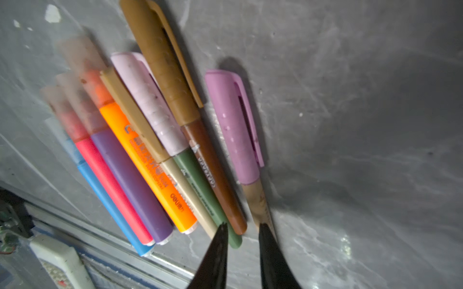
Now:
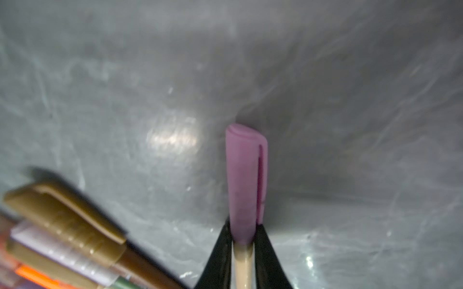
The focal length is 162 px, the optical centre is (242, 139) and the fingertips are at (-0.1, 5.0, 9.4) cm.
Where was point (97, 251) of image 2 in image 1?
[178, 100]
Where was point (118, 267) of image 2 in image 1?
[187, 130]
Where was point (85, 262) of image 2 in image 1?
[161, 116]
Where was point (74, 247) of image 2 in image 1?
[159, 96]
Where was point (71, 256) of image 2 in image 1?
[151, 104]
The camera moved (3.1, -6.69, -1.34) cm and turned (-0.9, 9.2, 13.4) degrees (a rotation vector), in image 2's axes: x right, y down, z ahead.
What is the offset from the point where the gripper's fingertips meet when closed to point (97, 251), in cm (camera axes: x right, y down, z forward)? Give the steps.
In image 1: (178, 100)
Lens distortion: small
Without the rotation = (178, 100) rotated by (0.9, -9.2, -13.4) degrees = (137, 114)
Shift in y = 114 - 251 = -137 px
Pixels from centre = 114 - 139 = -25 px
Depth = (focal length * move down - pixels from centre * move ahead) / shift = (162 * (-6.69) - (-25) * (-1.34)) / (-137) = (-1083.78 - 33.5) / (-137) = -1117.28 / (-137) = 8.2 cm
Right of the camera ~ -7.4 cm
Down from the camera ~ 5.4 cm
From the fingertips = (right, down, depth) - fingertips = (-7.4, 5.4, 8.2) - (-0.1, 5.0, 9.4) = (-7.3, 0.4, -1.2) cm
Between the fingers? no
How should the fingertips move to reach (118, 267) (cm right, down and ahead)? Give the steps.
In image 1: (187, 130)
Lens distortion: small
Without the rotation = (187, 130) rotated by (0.9, -9.2, -13.4) degrees = (155, 144)
Shift in y = 144 - 267 = -123 px
Pixels from centre = 144 - 139 = 5 px
Depth = (focal length * move down - pixels from centre * move ahead) / shift = (162 * (-6.69) - 5 * (-1.34)) / (-123) = (-1083.78 - (-6.7)) / (-123) = -1077.08 / (-123) = 8.8 cm
Right of the camera ~ -6.8 cm
Down from the camera ~ 6.6 cm
From the fingertips = (right, down, depth) - fingertips = (-6.8, 6.6, 8.8) - (-0.1, 5.0, 9.4) = (-6.7, 1.6, -0.6) cm
Between the fingers? no
